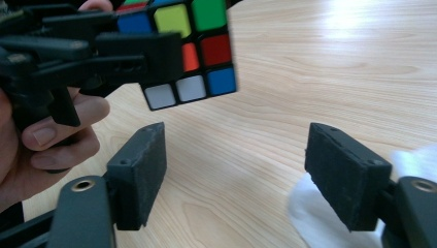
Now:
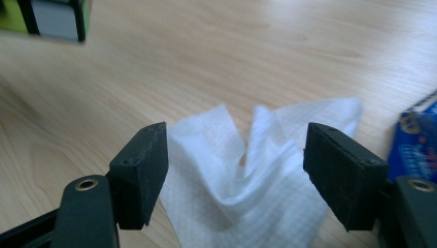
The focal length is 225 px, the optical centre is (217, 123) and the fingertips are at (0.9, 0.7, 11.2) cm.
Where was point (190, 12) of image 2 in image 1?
[279, 68]
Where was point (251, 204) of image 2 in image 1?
out of view
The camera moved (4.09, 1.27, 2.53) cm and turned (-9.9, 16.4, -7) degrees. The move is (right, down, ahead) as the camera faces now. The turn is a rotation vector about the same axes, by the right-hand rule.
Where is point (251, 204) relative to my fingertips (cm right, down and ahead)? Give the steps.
Match in image 1: out of view, so can't triangulate
Depth by eye ≈ 12.4 cm
Right of the camera = (x - centre x) · depth / focal length = (251 - 217) · 12.4 / 225 = 1.9 cm
Down from the camera = (y - centre y) · depth / focal length = (204 - 123) · 12.4 / 225 = 4.5 cm
Offset = (right, down, depth) - fingertips = (1.9, 4.5, 12.4) - (0.9, 0.7, 11.2) = (1.0, 3.8, 1.2) cm
Between the fingers? no
